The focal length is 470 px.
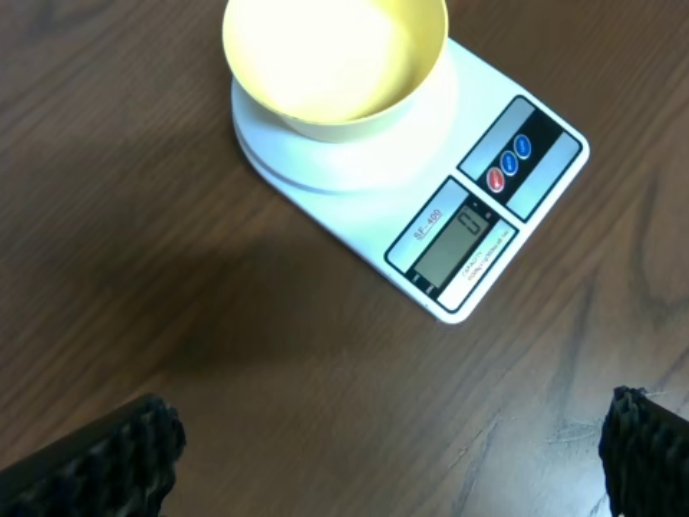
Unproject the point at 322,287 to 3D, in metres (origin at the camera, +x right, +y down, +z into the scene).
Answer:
(-0.013, 0.019, 0.299)

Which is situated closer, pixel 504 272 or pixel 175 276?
pixel 504 272

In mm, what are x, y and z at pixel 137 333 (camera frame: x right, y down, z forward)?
(-129, 47, 306)

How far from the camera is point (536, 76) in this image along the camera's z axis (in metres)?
0.32

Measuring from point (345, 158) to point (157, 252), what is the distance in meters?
0.14

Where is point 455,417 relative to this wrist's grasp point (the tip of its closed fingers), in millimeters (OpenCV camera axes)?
(57, 61, 177)

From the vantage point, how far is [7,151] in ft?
1.15

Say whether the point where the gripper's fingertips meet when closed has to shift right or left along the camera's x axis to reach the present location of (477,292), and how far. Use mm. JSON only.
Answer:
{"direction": "right", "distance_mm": 70}

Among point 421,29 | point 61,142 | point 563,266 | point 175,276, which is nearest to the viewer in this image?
point 421,29

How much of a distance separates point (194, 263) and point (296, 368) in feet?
0.31

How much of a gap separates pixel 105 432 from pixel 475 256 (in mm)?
230

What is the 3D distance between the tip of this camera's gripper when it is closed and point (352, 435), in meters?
0.20

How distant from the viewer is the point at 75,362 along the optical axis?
1.007 ft

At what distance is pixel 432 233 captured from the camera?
279 millimetres

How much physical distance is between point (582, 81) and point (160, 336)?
331 millimetres

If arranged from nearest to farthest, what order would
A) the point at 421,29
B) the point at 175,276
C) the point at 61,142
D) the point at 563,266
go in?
the point at 421,29, the point at 563,266, the point at 175,276, the point at 61,142

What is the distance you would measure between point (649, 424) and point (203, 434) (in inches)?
10.26

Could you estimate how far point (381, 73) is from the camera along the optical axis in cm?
28.2

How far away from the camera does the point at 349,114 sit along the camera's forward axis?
28.0 cm

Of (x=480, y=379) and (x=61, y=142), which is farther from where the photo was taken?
(x=61, y=142)

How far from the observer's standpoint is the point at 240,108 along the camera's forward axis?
0.30 metres

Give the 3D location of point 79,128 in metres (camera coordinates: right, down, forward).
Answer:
(-0.185, -0.091, 0.347)

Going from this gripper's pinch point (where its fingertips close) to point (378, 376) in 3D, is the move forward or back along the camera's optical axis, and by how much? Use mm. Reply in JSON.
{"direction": "forward", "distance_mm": 188}

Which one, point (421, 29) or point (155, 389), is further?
point (155, 389)

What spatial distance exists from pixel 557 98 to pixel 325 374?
24.4cm

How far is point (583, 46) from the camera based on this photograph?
31.8 centimetres

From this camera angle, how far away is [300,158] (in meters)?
0.28
